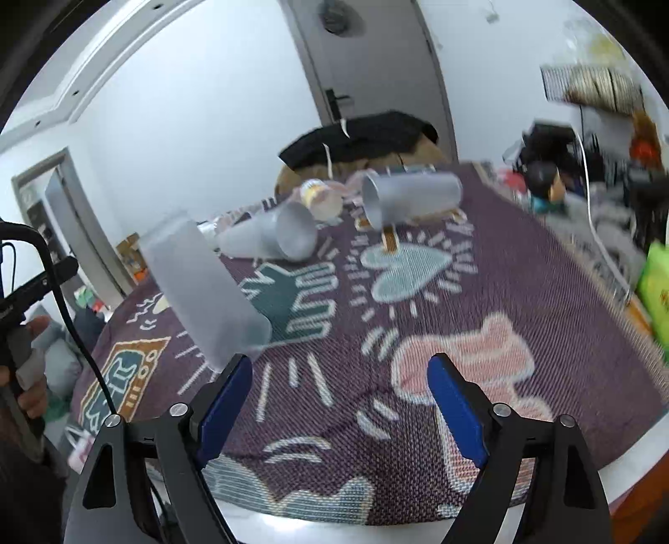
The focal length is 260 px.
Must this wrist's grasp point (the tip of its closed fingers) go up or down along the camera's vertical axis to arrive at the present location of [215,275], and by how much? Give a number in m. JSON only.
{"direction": "up", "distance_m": 0.048}

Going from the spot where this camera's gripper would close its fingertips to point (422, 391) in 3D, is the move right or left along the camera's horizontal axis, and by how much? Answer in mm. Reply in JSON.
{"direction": "right", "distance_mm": 60}

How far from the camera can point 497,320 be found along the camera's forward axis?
0.193 meters

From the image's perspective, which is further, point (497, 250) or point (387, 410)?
point (497, 250)

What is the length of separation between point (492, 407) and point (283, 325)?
0.233 meters

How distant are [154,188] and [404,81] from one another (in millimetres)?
2215

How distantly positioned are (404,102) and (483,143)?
644 millimetres

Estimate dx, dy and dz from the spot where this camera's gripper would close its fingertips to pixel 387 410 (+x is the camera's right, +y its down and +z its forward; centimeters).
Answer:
(3.4, 5.2, 4.0)

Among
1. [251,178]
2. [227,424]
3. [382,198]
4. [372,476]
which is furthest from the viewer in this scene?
[251,178]

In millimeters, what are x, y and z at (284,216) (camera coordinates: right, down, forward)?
(-74, -96, 337)

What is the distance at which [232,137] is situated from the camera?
5.098 ft

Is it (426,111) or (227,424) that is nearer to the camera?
(227,424)

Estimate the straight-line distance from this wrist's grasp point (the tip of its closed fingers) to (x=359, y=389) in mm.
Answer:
75

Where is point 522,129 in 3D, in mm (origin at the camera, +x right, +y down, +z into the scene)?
(745, -643, 695)

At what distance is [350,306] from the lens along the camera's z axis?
0.269 meters

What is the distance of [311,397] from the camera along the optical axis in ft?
0.640

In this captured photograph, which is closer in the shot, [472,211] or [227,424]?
[227,424]

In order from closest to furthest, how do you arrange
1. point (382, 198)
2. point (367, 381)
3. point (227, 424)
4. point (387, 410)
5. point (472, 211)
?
1. point (227, 424)
2. point (387, 410)
3. point (367, 381)
4. point (382, 198)
5. point (472, 211)

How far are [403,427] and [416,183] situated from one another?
0.323 m

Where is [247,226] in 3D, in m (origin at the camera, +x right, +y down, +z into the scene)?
(-0.144, -0.097, 0.382)

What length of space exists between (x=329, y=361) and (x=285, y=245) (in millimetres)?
186

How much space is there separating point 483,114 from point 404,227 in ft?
3.915

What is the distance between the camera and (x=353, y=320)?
0.823ft

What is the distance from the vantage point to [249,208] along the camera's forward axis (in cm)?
61.7

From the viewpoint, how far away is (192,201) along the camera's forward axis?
1865mm

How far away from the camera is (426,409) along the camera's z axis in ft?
0.525

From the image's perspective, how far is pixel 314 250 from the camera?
389mm
